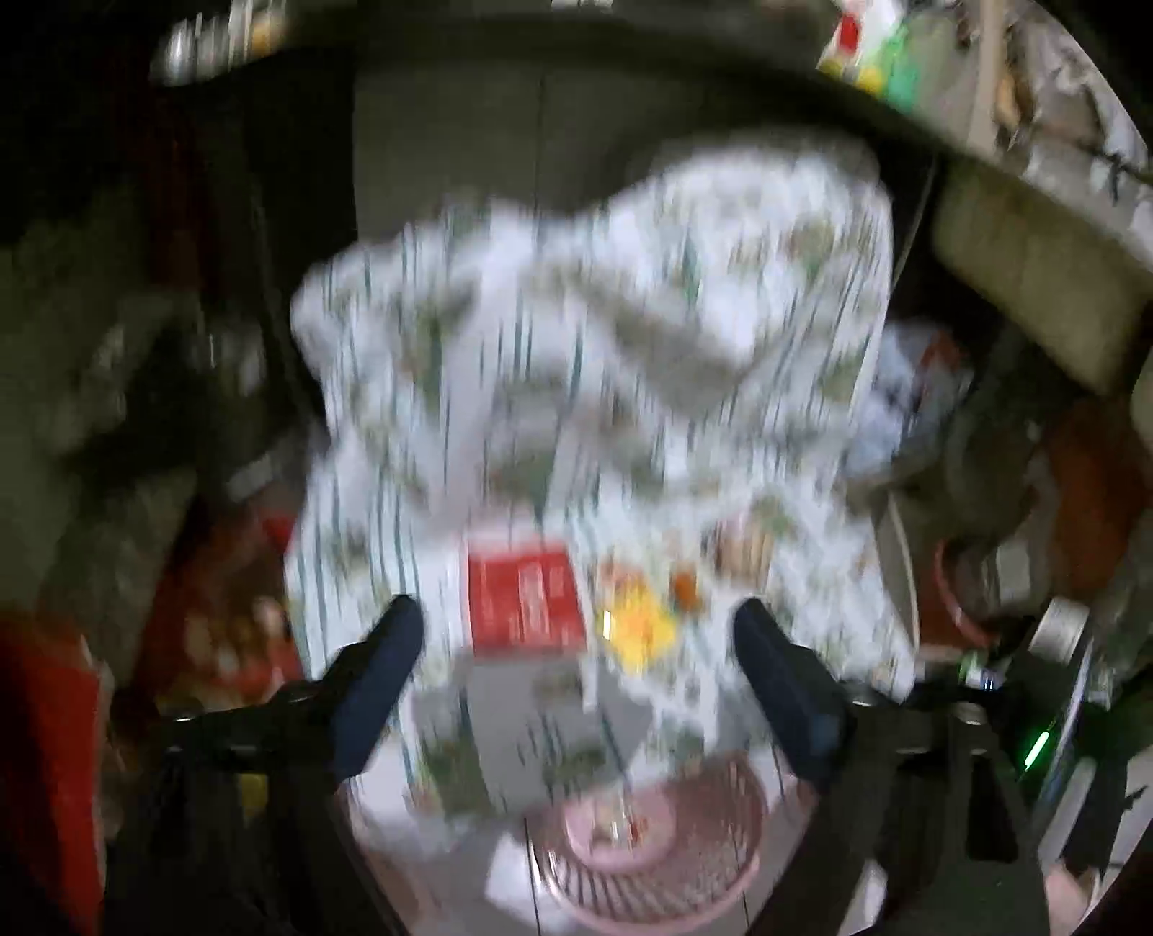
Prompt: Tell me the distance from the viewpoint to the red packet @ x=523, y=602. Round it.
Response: The camera is 0.37 m from the red packet @ x=523, y=602.

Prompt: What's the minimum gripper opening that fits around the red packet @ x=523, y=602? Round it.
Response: That'd be about 0.09 m.

